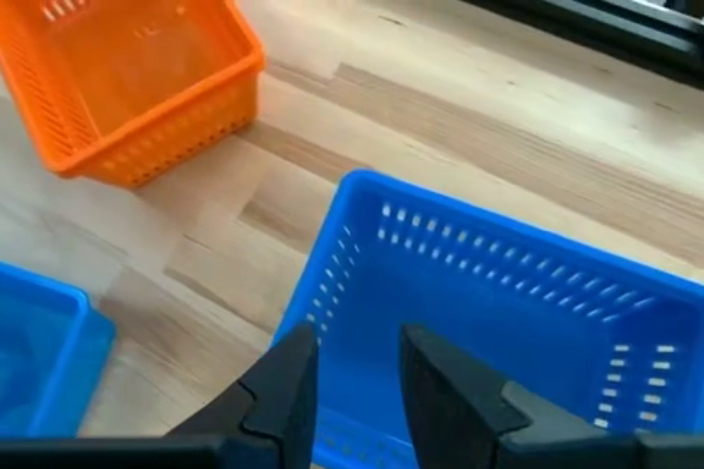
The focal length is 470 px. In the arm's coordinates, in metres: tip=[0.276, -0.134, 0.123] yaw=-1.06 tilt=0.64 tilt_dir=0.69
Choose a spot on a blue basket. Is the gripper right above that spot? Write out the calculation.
Blue basket: pixel (525, 347)
Spot straight below the gripper: (372, 367)
Error right in the picture ≈ 0.075 m
Error up in the picture ≈ 0.009 m
Picture right, in the arm's axes = (cos(yaw), sin(yaw)) = (cos(-1.06), sin(-1.06)) = (0.489, -0.872)
Picture up, in the arm's axes = (-sin(yaw), cos(yaw)) = (0.872, 0.489)
Move = error right × picture right + error up × picture up = 0.075 × (0.489, -0.872) + 0.009 × (0.872, 0.489) = (0.045, -0.061) m
Target = tip + move = (0.276, -0.134) + (0.045, -0.061) = (0.321, -0.195) m
Distance to move = √(0.045² + (-0.061)²) = 0.076 m
Lined up (within 0.02 m)? 0.076 ≥ 0.02, so no
